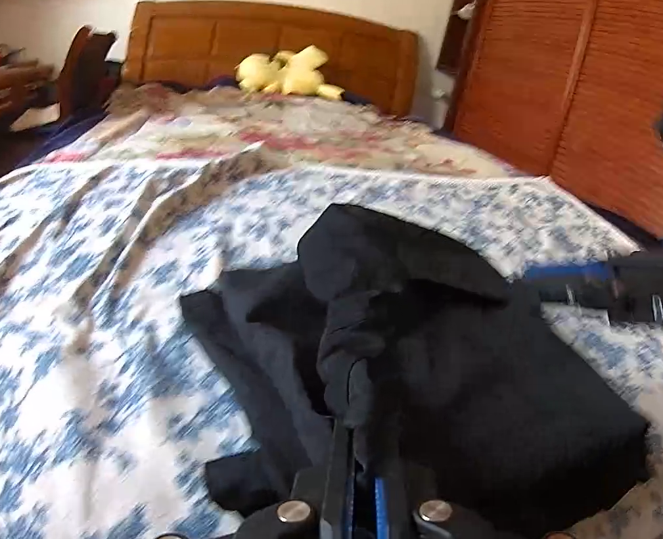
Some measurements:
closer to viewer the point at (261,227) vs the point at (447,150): the point at (261,227)
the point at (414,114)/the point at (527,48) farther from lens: the point at (414,114)
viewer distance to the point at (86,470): 0.5 ft
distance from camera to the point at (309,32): 5.8 ft
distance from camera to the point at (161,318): 1.1 ft
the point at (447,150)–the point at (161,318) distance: 3.6 ft
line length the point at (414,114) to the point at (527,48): 2.9 ft
